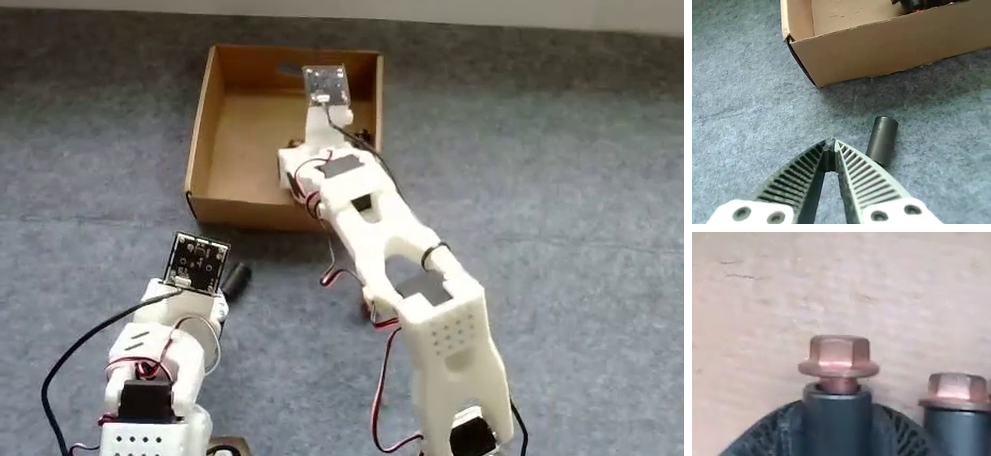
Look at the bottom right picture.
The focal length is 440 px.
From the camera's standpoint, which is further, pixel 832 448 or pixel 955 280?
pixel 955 280

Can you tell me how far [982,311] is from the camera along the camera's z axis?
0.466 ft

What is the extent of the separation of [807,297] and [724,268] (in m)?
0.036

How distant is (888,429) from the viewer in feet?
0.371

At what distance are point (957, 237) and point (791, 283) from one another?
0.203 feet

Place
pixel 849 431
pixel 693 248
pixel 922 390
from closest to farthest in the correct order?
pixel 849 431 < pixel 922 390 < pixel 693 248

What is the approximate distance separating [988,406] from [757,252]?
101 millimetres

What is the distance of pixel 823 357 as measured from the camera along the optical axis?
0.115 m

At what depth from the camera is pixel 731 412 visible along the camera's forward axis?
159 millimetres

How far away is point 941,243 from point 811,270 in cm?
4.8

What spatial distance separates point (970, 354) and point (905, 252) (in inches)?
1.67

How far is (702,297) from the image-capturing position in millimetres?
171

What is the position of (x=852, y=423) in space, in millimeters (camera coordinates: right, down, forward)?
(3, 20, 114)

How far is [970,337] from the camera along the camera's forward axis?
0.465 ft

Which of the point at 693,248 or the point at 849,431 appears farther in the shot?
the point at 693,248

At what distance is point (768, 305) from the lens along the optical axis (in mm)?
163

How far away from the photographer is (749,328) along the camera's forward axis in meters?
0.163

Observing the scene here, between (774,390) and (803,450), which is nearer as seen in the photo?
(803,450)

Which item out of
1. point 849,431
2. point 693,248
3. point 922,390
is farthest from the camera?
point 693,248

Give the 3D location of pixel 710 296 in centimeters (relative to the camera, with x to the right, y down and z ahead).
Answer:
(-4.9, -1.8, 17.0)

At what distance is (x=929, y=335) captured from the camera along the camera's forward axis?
0.146 meters

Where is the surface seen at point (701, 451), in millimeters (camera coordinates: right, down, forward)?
(-49, 37, 160)

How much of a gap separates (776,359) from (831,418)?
0.052 m
